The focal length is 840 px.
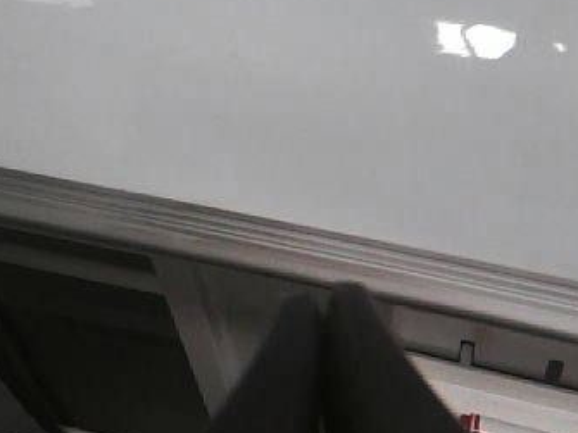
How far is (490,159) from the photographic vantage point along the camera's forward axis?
10.71 inches

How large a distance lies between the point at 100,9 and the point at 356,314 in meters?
0.219

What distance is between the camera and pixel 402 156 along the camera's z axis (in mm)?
280

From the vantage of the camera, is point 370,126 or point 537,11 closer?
point 537,11

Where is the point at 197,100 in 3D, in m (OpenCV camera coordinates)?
(-0.032, -0.040, 0.294)

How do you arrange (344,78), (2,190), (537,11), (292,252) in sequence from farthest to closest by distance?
1. (2,190)
2. (292,252)
3. (344,78)
4. (537,11)

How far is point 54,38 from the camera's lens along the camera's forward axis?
0.303 metres

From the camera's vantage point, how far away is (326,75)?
278 millimetres

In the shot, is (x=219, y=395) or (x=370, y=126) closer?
(x=370, y=126)

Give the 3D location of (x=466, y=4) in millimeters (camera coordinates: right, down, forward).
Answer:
(56, -66, 257)

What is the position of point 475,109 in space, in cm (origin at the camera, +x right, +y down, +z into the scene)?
(6.0, -3.4, 26.8)

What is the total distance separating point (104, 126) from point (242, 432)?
0.791 feet

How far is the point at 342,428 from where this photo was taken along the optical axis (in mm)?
88

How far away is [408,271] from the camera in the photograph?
29.0 centimetres

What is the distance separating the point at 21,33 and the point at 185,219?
3.52 inches

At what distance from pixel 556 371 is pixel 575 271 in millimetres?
131

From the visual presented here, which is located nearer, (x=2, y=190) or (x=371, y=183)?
(x=371, y=183)

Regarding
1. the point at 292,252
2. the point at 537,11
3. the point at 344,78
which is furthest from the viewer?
the point at 292,252

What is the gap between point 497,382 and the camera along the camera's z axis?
0.401 metres

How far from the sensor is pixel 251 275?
1.026ft

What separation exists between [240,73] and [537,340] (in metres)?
0.137

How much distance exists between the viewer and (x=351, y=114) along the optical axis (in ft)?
0.919

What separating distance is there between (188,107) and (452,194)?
0.096m
